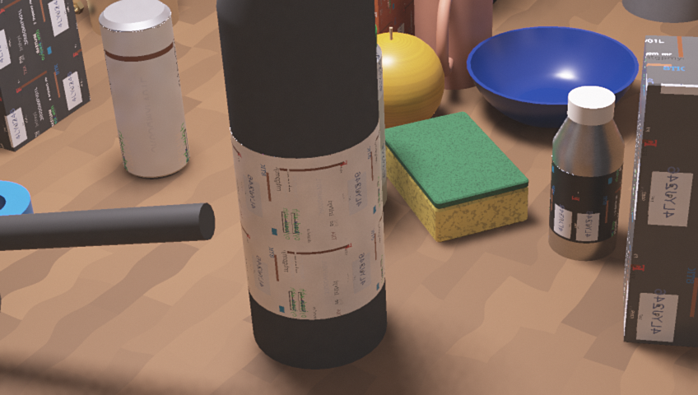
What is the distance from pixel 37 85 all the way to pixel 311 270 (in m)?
0.396

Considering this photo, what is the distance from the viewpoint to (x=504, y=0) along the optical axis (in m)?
1.240

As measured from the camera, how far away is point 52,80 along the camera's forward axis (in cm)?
105.5

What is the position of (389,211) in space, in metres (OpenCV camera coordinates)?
(0.030, 0.011, 0.939)

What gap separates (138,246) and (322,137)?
262 mm

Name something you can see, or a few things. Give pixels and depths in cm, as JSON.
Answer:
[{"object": "can", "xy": [145, 87], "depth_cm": 94.4}, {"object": "sponge", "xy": [454, 176], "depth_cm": 90.9}]

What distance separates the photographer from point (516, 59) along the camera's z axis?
1.087 meters

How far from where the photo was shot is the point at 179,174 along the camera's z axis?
3.272 feet

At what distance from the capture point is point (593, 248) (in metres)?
0.870

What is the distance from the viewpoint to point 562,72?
108.5cm

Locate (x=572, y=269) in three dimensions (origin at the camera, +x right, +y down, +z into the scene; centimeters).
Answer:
(15.3, 4.9, 86.9)

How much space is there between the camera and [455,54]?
3.521ft

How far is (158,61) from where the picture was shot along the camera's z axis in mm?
938

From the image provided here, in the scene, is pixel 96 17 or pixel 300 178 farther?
pixel 96 17

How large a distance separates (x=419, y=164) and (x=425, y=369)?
19.0cm

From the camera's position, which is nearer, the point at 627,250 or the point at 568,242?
the point at 627,250

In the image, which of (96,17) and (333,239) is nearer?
(333,239)

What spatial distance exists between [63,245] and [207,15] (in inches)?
20.80
